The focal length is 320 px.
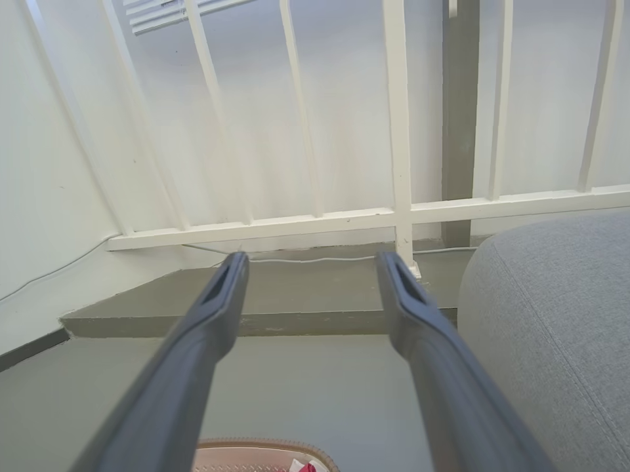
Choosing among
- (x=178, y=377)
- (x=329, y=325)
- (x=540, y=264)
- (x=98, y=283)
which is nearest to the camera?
(x=178, y=377)

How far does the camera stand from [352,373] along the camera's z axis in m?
0.698

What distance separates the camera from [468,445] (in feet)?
0.182

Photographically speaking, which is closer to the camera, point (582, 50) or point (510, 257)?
point (510, 257)

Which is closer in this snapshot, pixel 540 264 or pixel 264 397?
pixel 540 264

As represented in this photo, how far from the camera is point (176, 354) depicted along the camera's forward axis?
7.0 centimetres

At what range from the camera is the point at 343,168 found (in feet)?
3.323

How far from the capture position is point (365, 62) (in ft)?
2.852

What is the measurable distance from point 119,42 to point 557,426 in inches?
38.19

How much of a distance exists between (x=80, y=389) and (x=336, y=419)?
64.5cm

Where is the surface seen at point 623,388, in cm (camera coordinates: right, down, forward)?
(24.1, 11.9, 24.9)

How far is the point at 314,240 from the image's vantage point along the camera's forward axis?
111.6 cm

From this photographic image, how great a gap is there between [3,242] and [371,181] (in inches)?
41.31

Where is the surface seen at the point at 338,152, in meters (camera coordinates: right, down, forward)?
(0.074, -0.258, 0.994)

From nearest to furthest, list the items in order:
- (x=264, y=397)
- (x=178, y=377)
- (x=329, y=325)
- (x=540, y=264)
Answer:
(x=178, y=377), (x=540, y=264), (x=264, y=397), (x=329, y=325)

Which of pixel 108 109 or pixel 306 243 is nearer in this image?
pixel 108 109

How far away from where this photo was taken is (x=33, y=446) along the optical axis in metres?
0.626

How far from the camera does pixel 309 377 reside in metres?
0.703

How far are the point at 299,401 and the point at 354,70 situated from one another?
839mm

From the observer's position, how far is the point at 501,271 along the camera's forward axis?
17.09 inches

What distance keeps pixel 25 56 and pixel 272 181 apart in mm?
706

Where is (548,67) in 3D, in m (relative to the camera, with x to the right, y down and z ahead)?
(0.600, -0.433, 0.824)

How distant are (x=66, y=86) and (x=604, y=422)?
3.665 feet
